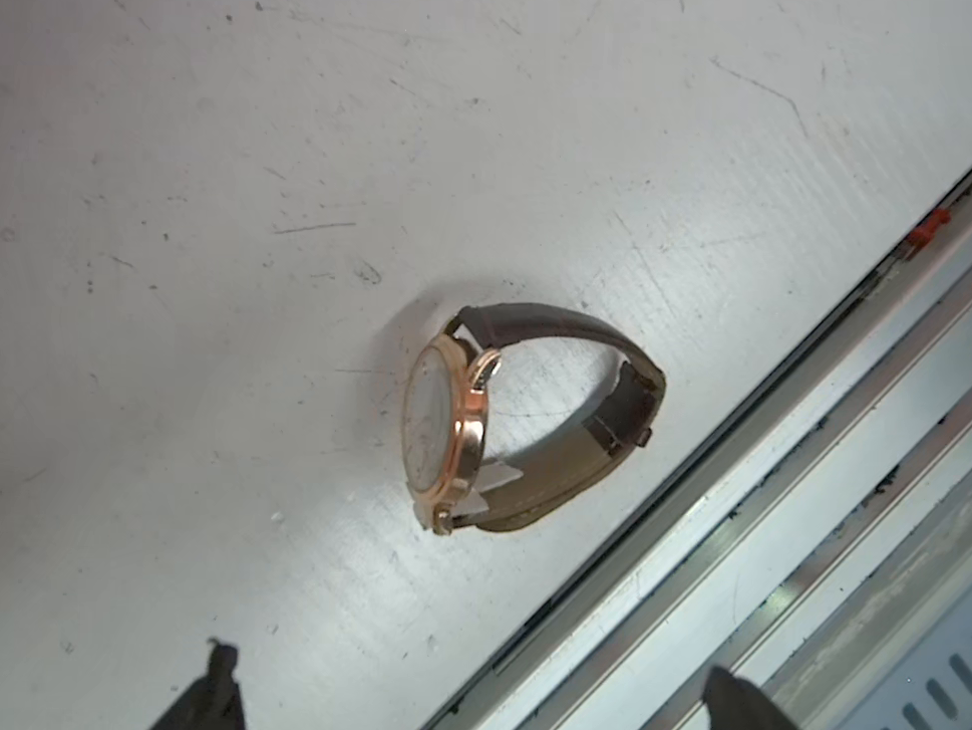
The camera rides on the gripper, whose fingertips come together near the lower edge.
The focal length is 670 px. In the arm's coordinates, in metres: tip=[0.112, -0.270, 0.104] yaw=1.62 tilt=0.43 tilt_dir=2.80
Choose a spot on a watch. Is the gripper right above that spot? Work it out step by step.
Watch: pixel (494, 503)
Going straight down, the gripper lands at: (415, 523)
Offset right in the image ≈ 0.021 m
Offset up in the image ≈ 0.003 m
Image right, in the arm's axes = (cos(yaw), sin(yaw)) = (cos(1.62), sin(1.62)) = (-0.049, 0.999)
Image up, in the arm's axes = (-sin(yaw), cos(yaw)) = (-0.999, -0.049)
Move = offset right · image right + offset up · image up = 0.021 · (-0.049, 0.999) + 0.003 · (-0.999, -0.049) = (-0.004, 0.021) m
Target = tip + move = (0.112, -0.270) + (-0.004, 0.021) = (0.108, -0.249) m
Distance to move = √((-0.004)² + 0.021²) = 0.021 m
Lined up (within 0.02 m)? 0.021 ≥ 0.02, so no
